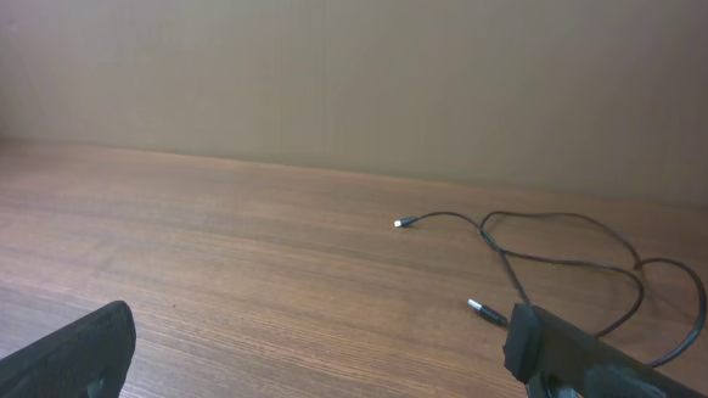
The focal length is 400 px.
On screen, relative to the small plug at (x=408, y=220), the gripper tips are lower.
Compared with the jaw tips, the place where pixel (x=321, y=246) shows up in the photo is higher.
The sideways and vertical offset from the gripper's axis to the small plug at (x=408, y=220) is 4.0 inches right and 7.4 inches down.
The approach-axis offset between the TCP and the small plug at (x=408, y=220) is 14.3 inches.
